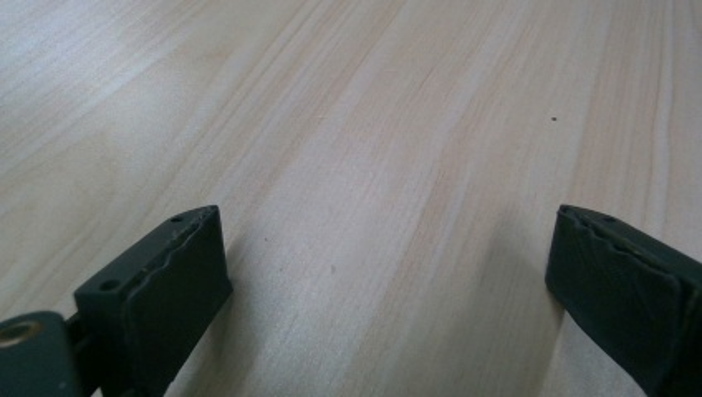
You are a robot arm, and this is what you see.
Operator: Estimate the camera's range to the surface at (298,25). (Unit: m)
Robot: 0.151 m
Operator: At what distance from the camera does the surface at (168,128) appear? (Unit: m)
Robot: 0.126 m
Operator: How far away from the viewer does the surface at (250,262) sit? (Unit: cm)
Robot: 10.4 cm
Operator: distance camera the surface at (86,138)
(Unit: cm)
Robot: 12.4 cm
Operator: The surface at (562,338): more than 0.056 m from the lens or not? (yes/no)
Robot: yes
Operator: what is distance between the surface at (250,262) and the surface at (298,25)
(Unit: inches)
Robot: 4.1 in
